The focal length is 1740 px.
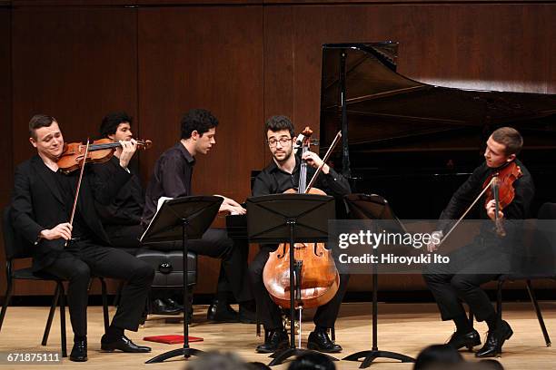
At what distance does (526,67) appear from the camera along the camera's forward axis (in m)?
12.9

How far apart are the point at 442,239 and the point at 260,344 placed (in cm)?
120

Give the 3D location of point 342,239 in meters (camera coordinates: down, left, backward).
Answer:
(0.35, -0.40, -10.93)

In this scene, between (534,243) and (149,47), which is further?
(149,47)

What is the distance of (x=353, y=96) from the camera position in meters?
11.1

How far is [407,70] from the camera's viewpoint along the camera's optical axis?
42.3 ft

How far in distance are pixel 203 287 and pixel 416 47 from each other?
2.42 metres

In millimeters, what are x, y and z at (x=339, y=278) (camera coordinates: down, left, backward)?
(499, -326, -9242)

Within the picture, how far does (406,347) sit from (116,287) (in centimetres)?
422

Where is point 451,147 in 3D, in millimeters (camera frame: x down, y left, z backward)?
(-249, -1147, -11477)

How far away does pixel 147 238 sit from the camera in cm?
830

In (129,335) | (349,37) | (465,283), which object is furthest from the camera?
(349,37)

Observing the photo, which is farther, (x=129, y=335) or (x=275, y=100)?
(x=275, y=100)

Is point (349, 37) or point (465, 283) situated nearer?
point (465, 283)

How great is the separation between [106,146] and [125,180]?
0.86ft

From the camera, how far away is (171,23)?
42.4ft

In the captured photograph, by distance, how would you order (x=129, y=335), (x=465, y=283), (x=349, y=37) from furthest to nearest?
(x=349, y=37) → (x=129, y=335) → (x=465, y=283)

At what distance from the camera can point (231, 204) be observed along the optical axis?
1059 centimetres

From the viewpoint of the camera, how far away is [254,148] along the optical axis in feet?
42.8

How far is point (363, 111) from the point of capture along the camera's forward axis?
11.3 meters

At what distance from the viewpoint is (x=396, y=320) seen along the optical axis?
1134cm

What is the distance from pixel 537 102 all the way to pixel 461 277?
2.84 meters

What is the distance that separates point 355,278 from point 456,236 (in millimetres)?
2419
